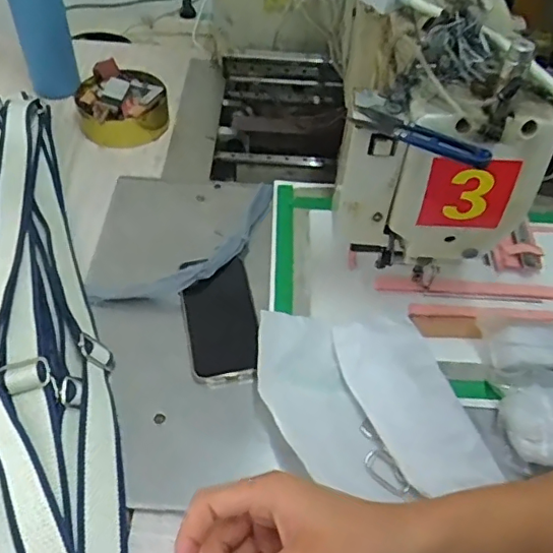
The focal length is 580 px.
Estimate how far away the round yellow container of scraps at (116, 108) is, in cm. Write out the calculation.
Opposite edges: (74, 101), (167, 101)
True size ≈ 12.8 cm
Size in pixels = 167 - 74 = 93 px
Distance from the camera = focal length * true size / size in pixels = 580 * 12.8 / 93 = 79.8 cm
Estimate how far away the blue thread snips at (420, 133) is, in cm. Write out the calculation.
Opposite edges: (355, 111), (491, 160)
True size ≈ 10.7 cm
Size in pixels = sqrt((491 - 355)^2 + (160 - 111)^2) = 145 px
Distance from the camera = focal length * true size / size in pixels = 580 * 10.7 / 145 = 42.8 cm
